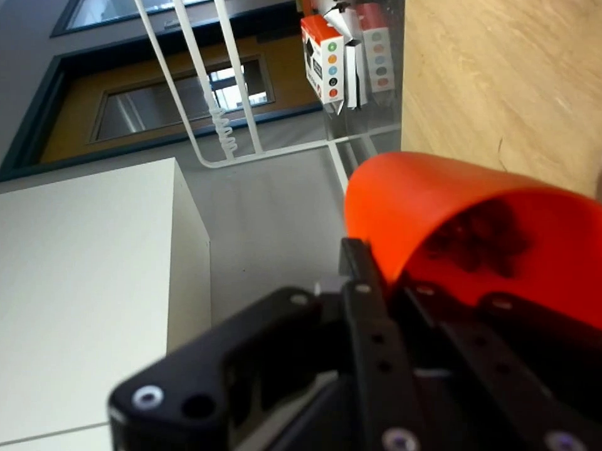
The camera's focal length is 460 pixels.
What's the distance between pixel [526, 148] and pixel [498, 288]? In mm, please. 244 millimeters
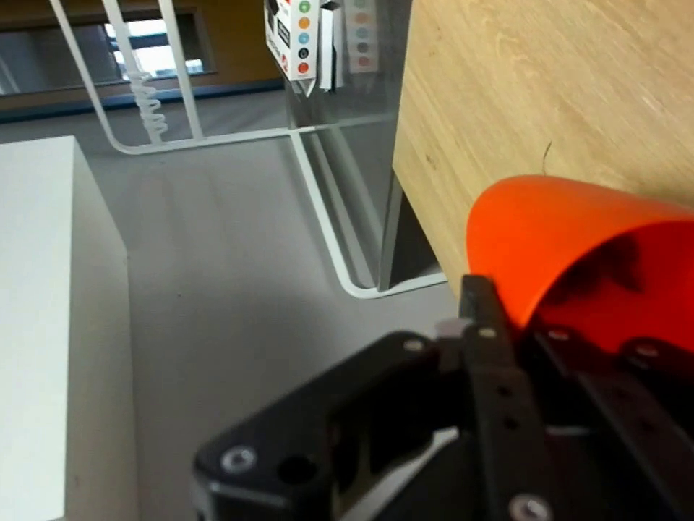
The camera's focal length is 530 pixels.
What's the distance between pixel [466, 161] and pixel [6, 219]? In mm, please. 723 millimeters
